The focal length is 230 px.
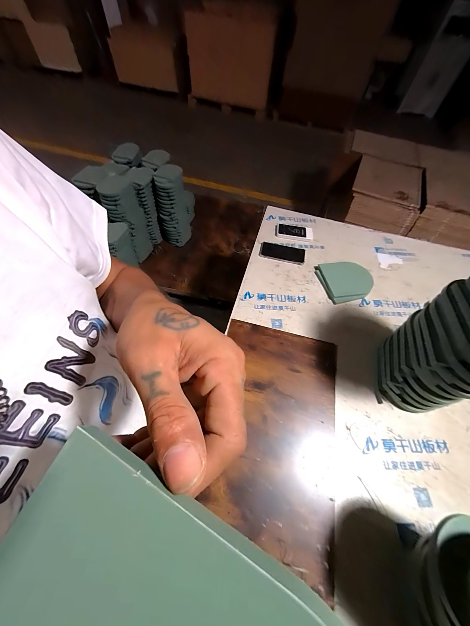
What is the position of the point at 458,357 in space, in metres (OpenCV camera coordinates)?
(0.433, 0.087, 0.444)

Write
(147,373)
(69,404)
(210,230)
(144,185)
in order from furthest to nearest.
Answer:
1. (210,230)
2. (144,185)
3. (69,404)
4. (147,373)

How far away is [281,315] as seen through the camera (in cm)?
74.0

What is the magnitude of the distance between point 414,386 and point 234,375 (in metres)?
0.61

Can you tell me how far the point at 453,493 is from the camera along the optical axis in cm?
51.0

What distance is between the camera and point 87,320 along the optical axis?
0.22m

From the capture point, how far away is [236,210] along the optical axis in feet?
6.97

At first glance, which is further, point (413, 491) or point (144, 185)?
point (144, 185)

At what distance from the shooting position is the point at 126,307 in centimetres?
27.6

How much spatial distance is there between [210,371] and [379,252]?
40.08 inches

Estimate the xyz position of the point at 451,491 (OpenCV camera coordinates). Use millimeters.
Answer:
(484, 398, 512)

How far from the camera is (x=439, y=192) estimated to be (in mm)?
1404

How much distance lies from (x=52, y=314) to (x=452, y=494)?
0.81 metres

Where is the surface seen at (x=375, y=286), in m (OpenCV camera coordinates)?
(0.501, -0.093, 0.816)

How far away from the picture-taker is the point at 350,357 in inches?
26.68

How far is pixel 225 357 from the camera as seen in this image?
126 mm

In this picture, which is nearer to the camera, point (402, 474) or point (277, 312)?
point (402, 474)

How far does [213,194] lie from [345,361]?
2.13m

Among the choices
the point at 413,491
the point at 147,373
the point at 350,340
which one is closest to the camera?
the point at 147,373

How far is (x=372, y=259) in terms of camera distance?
89.0cm

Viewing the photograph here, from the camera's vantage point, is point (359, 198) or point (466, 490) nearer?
point (466, 490)

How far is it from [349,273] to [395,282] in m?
0.18
